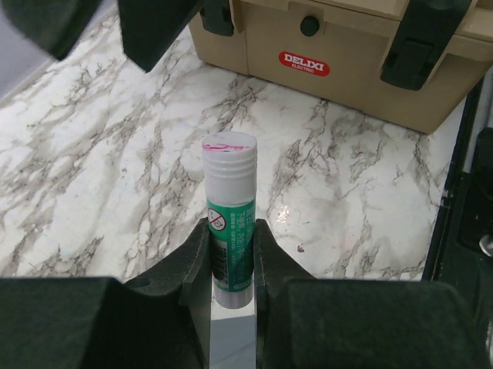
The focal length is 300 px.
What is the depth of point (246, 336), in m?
0.057
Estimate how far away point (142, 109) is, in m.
0.504
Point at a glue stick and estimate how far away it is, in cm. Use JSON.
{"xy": [229, 151], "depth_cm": 10.2}
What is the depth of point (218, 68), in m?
0.543
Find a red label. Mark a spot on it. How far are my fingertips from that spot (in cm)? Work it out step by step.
Where the fingertips would meet: pixel (235, 226), depth ≈ 14.9 cm
Red label: pixel (302, 63), depth ≈ 44.2 cm
Forward = object depth - fingertip depth = 44.2 - 14.9 = 29.3 cm
Right of the fingertips ≈ 8.5 cm
Down from the fingertips ≈ -20.3 cm
Total distance = √(forward² + right² + down²) = √(29.3² + 8.5² + (-20.3)²) = 36.6 cm
